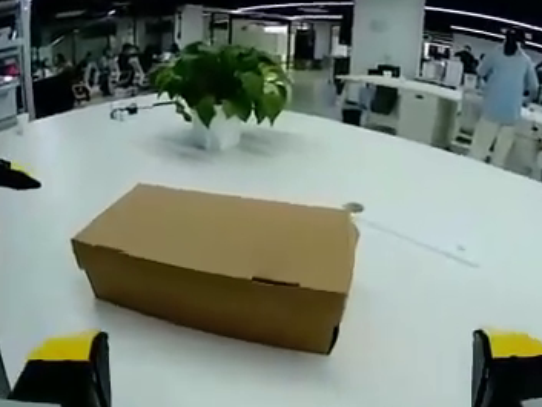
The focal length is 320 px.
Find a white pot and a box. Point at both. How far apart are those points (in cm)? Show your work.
White pot: at (221, 137), depth ≈ 84.9 cm
Box: at (224, 264), depth ≈ 28.5 cm
Difference across the image ≈ 25.0 cm
Depth difference = 84.9 − 28.5 = 56.4 cm
Distance = √(difference across the image² + depth difference²) = √(25.0² + 56.4²) = 61.7 cm
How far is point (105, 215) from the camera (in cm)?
34.7
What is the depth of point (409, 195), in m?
0.65
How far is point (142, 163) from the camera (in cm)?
76.0
